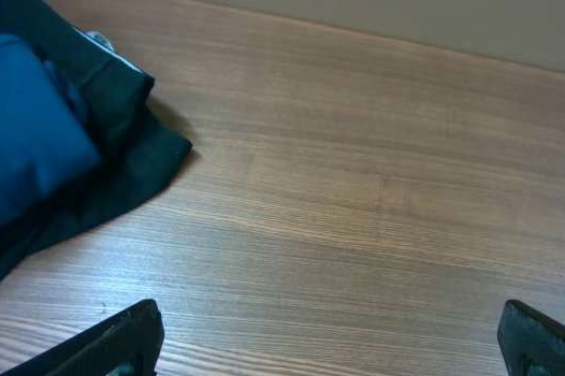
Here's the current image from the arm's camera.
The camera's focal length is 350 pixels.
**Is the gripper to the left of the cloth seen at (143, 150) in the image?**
no

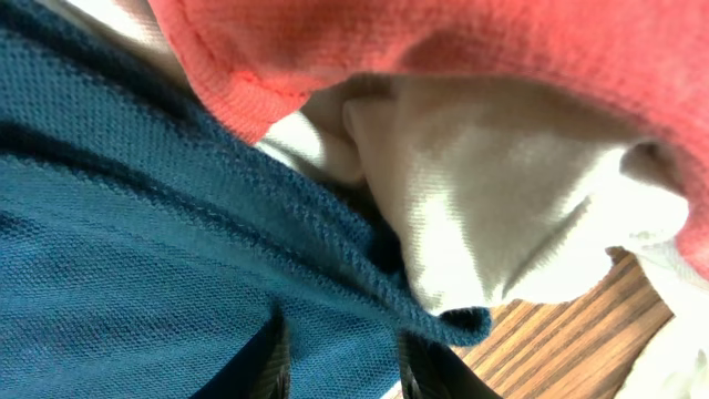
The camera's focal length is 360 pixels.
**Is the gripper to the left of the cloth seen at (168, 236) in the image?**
no

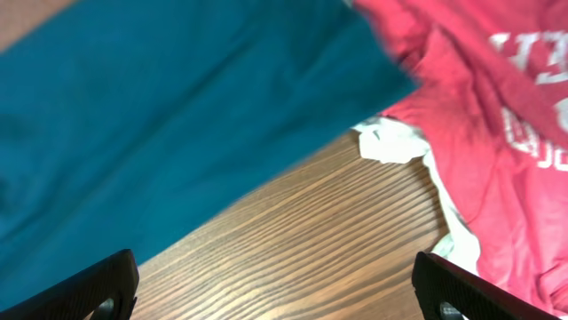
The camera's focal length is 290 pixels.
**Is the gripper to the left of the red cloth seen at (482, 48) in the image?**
yes

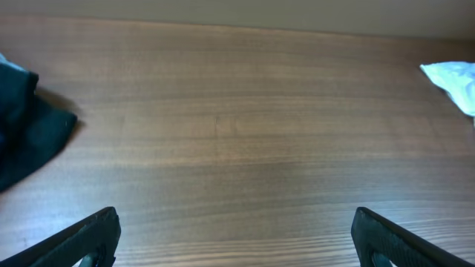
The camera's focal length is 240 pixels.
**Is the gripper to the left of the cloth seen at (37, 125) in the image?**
no

